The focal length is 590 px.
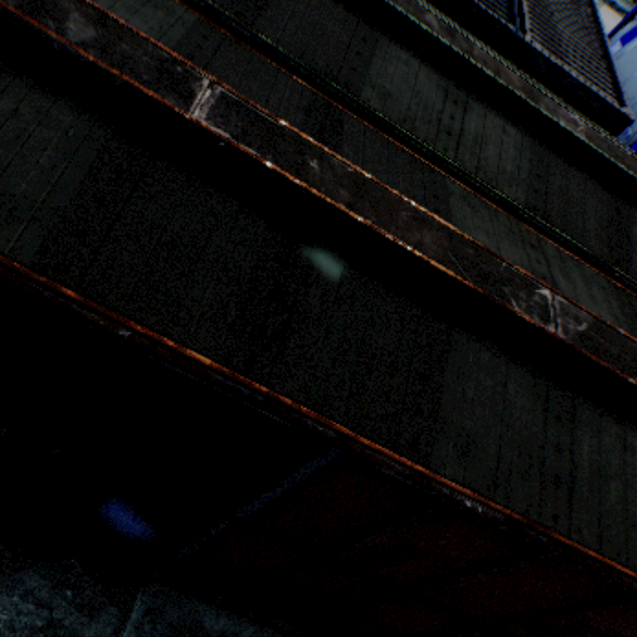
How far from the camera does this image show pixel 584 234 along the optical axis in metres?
6.66

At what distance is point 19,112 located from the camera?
3.24 meters

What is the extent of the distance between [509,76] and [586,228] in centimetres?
190

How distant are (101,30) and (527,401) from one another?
12.2 feet

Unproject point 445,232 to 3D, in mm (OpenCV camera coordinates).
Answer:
(890, -602, 4517)

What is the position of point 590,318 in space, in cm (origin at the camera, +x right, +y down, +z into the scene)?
(209, 3, 495)

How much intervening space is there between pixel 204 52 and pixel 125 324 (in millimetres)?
2646

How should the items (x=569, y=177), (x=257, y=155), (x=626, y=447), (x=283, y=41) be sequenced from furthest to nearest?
(x=569, y=177)
(x=283, y=41)
(x=626, y=447)
(x=257, y=155)

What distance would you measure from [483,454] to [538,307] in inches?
52.2

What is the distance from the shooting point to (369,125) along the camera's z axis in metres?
5.59

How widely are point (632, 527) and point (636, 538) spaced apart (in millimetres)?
74

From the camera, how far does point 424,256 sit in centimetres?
418

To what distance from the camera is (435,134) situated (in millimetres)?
6113

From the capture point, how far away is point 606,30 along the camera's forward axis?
3091 centimetres

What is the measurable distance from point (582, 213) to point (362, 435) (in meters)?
4.54

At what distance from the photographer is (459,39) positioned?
6927 millimetres

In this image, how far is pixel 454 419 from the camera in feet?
12.7

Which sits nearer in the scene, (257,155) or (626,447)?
(257,155)

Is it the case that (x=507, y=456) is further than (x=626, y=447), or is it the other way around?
(x=626, y=447)

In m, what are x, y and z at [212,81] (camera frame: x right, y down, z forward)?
(-0.73, -1.56, 4.01)

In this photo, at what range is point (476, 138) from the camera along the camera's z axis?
644 cm

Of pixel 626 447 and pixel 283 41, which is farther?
pixel 283 41

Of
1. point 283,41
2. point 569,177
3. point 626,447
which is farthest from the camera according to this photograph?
point 569,177
